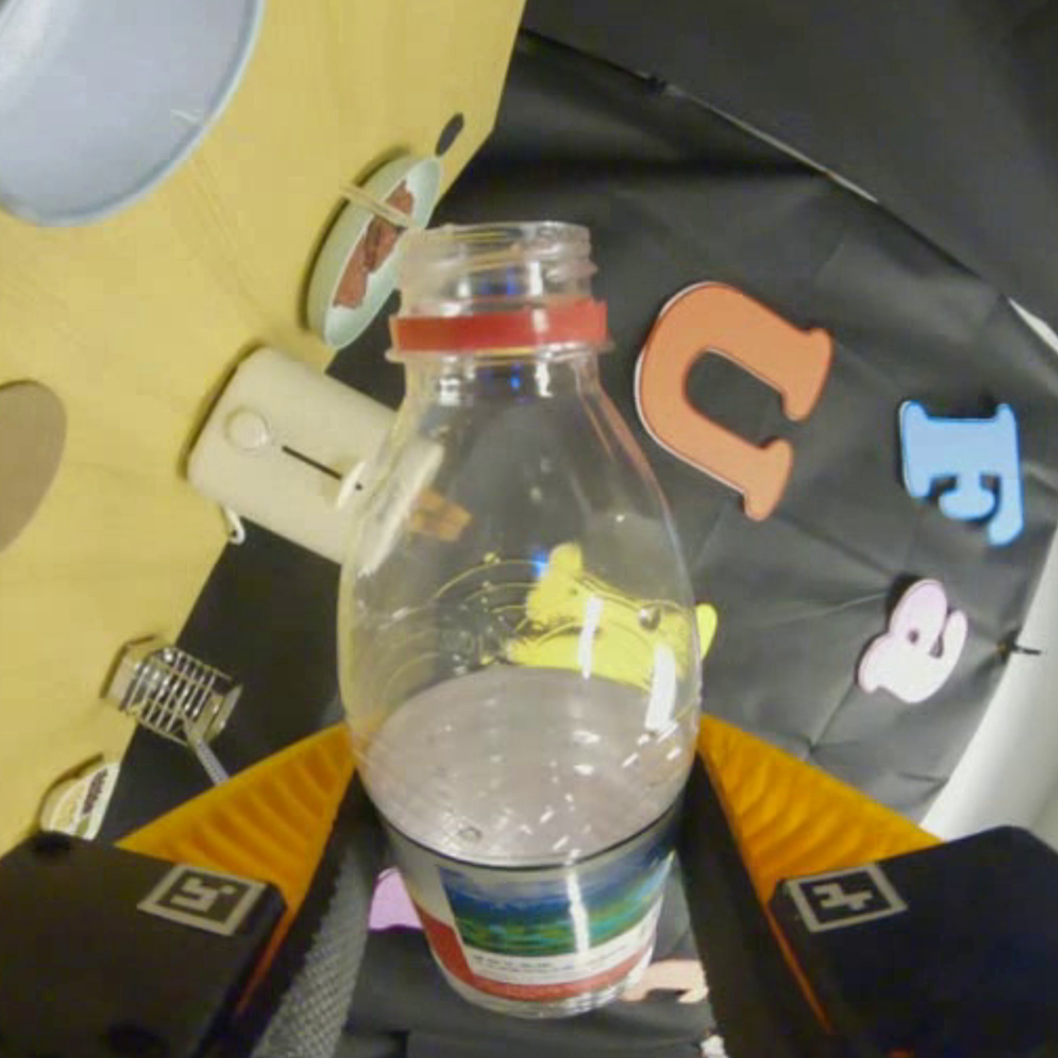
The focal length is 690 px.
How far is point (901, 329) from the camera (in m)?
1.06
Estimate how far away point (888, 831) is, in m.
0.08
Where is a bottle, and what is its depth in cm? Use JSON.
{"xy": [520, 636], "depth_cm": 9.4}
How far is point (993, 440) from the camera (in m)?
1.13
